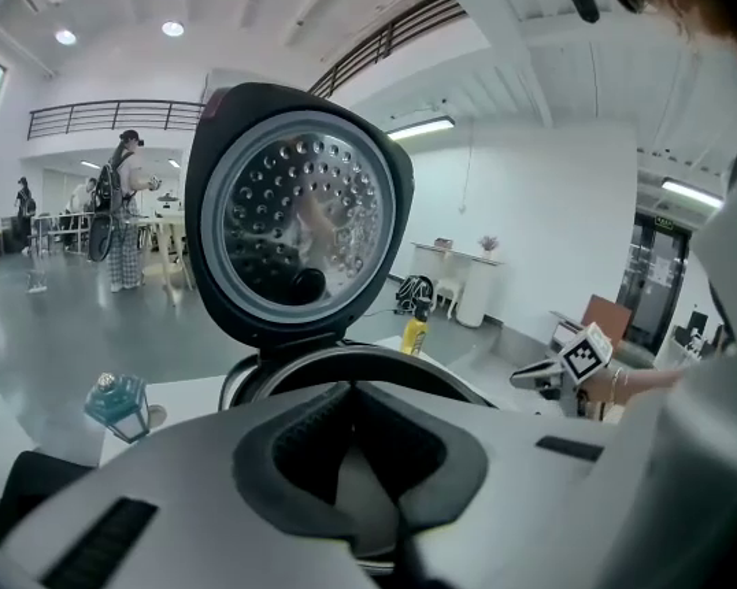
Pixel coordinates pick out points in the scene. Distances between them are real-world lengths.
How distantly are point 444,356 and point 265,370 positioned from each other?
1.671 m

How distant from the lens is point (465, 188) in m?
2.372

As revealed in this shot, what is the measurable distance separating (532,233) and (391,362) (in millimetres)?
2457

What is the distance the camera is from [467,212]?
7.885 feet

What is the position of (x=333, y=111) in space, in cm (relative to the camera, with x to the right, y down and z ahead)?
(-2.9, -17.1, 15.1)

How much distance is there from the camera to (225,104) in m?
0.092

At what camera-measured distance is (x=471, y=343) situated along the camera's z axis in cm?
192.3

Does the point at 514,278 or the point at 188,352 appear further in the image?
the point at 514,278

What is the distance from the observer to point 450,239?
2.640 m

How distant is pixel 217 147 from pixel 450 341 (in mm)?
2060

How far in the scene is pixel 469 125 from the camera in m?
2.128

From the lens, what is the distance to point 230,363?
110.1 cm

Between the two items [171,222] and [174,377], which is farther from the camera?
[171,222]

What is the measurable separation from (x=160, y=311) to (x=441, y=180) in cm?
355.7

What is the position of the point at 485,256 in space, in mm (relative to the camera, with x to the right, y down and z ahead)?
(1288, -398, 2112)

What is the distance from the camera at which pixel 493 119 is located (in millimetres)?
1880

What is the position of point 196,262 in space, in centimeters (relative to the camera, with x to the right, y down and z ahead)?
(-13.8, -2.5, 13.4)

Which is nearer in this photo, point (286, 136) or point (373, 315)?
point (286, 136)

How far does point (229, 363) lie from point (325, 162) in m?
1.353

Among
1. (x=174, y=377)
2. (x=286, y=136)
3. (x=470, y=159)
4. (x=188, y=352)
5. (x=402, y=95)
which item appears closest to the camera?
(x=286, y=136)

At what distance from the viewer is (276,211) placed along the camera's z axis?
0.576 ft

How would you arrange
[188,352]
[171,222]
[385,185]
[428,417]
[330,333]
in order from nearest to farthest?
[428,417] → [385,185] → [330,333] → [188,352] → [171,222]

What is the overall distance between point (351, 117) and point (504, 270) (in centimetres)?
253.0
